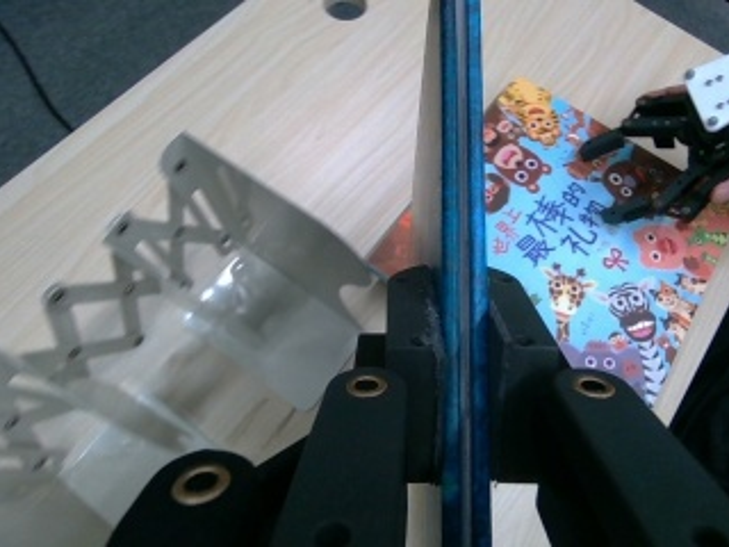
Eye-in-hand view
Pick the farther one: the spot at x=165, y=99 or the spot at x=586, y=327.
the spot at x=165, y=99

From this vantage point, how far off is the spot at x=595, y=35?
about 56.0 cm

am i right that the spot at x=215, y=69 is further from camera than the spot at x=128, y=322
yep

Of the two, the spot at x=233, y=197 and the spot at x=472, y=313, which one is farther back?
the spot at x=233, y=197

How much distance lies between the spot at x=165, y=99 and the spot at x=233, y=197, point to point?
about 24.4 cm

